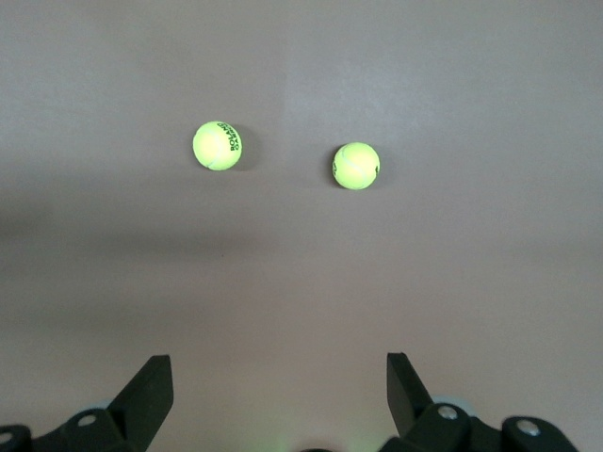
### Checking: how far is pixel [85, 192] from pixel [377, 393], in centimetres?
60.7 centimetres

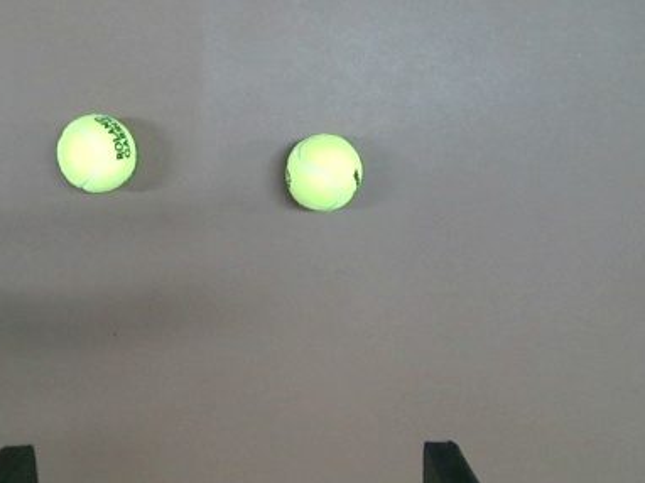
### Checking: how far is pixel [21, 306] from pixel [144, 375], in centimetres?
13.7 centimetres

